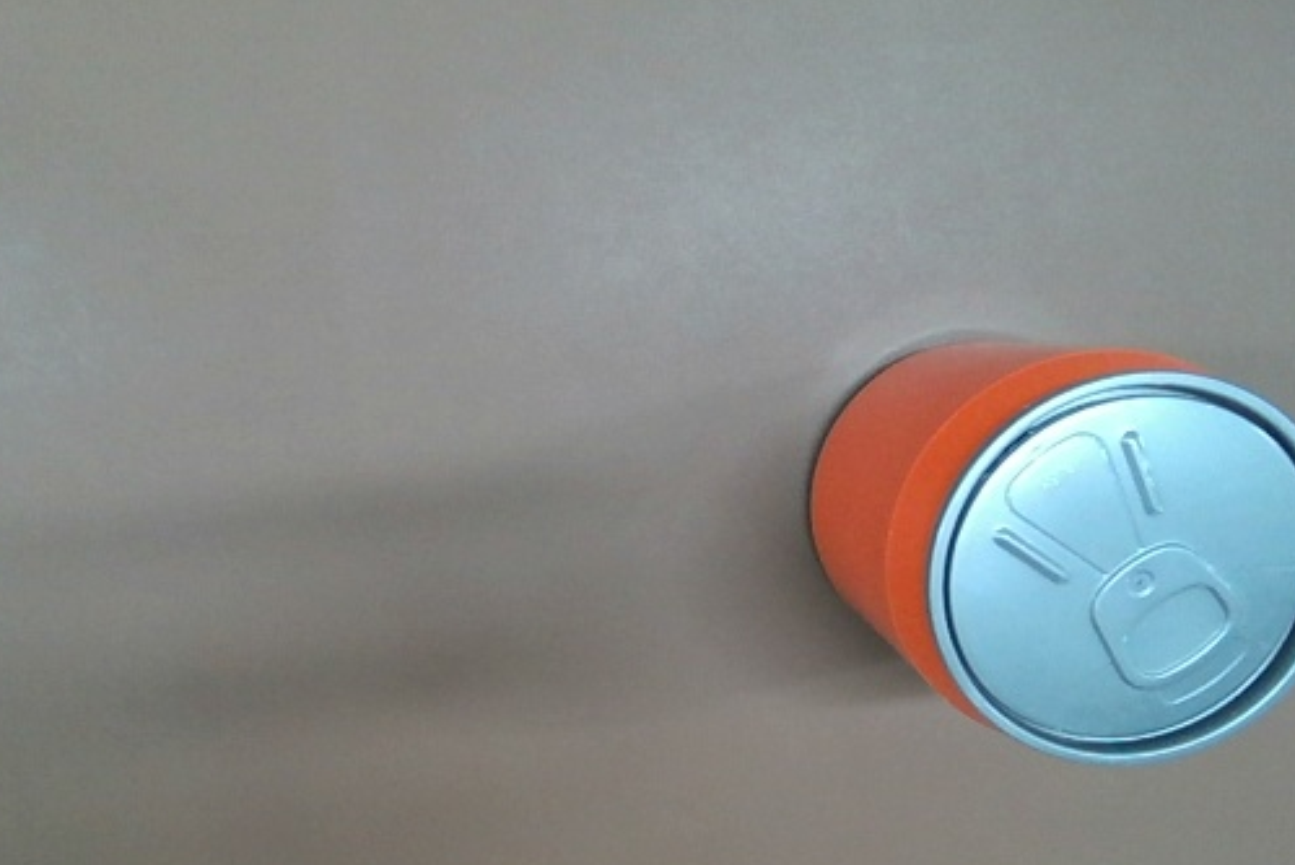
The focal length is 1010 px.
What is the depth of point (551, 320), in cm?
59.4
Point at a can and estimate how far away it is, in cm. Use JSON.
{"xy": [1093, 536], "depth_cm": 40.1}
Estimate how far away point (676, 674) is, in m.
0.641
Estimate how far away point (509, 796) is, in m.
0.667
